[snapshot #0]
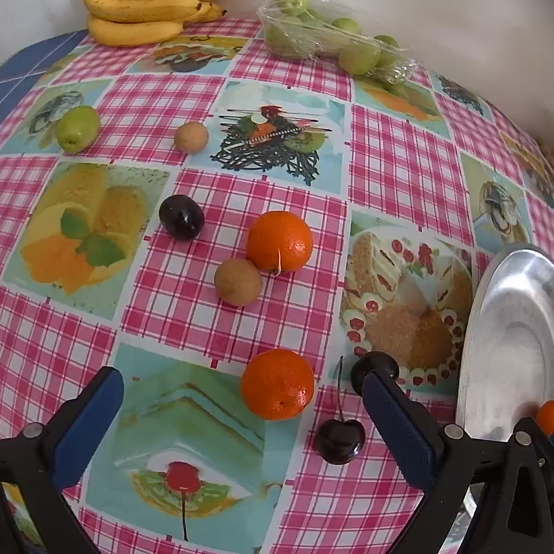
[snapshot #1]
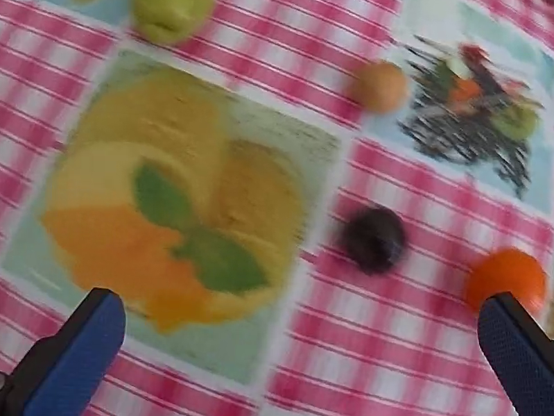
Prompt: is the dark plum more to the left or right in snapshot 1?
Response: Right.

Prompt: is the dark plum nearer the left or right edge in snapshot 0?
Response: Left.

